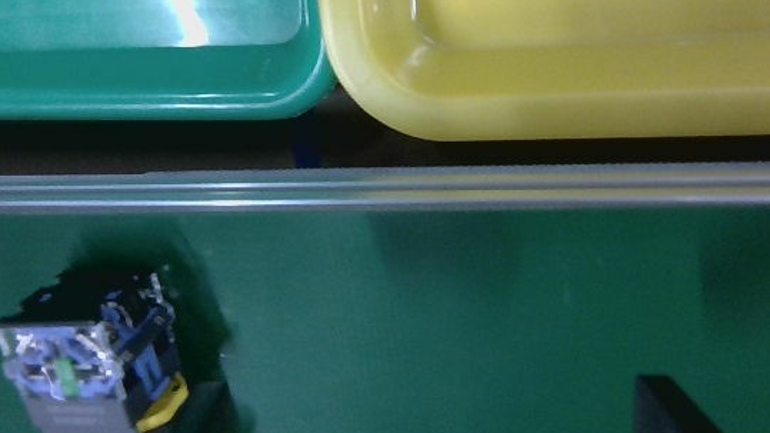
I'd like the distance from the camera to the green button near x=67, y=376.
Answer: 20.2cm.
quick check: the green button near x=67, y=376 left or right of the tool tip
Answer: Left.
